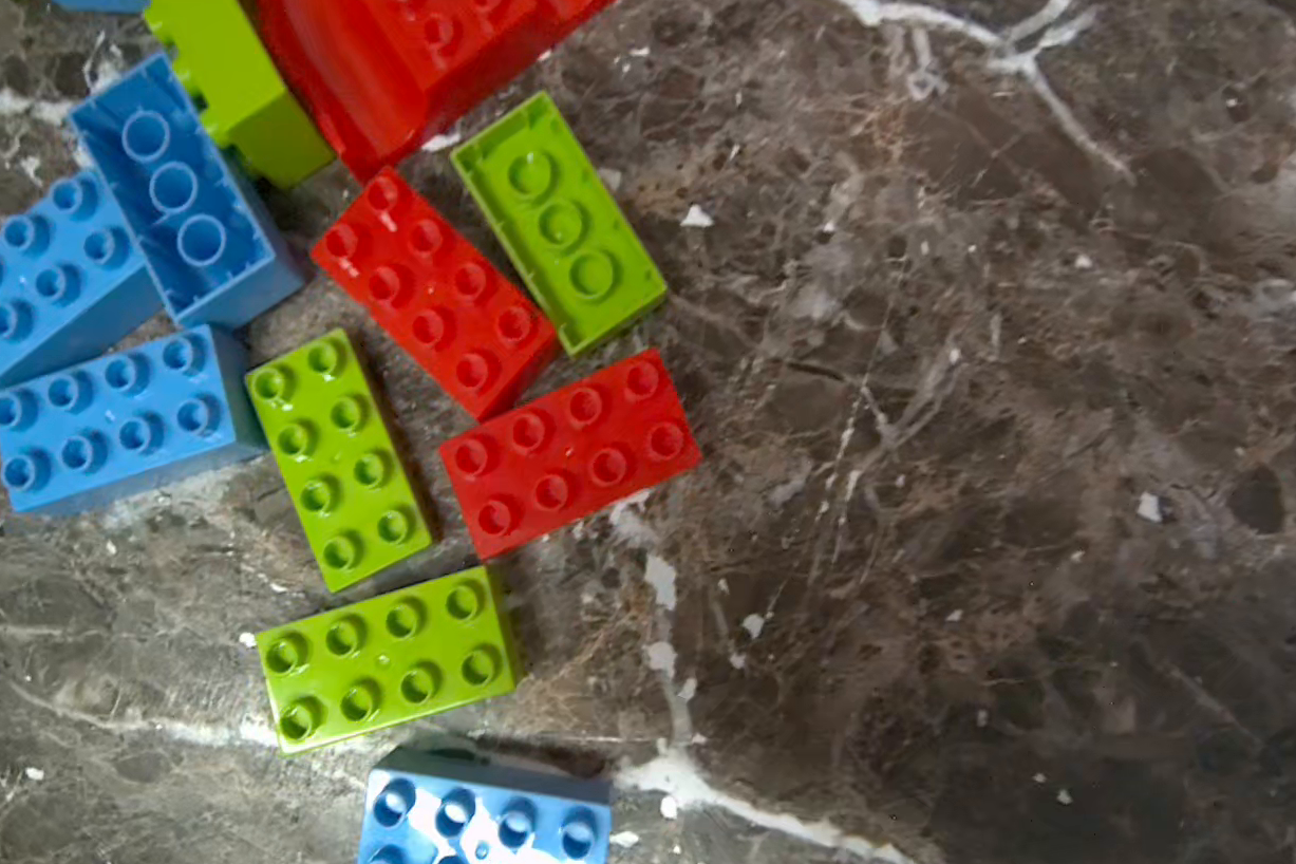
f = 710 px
If a cloth is pulled across the picture starting from the right edge, which gets covered first: the lime green brick near [409, 654] or the blue brick near [50, 293]?
the lime green brick
If y increases upward from the bottom of the image, is the y of the lime green brick near [409, 654] minus the y of the blue brick near [50, 293] positive or negative?
negative
If you stuck a marker halfway between the lime green brick near [409, 654] and the blue brick near [50, 293], which side of the marker would the blue brick near [50, 293] be on, right or left?
left
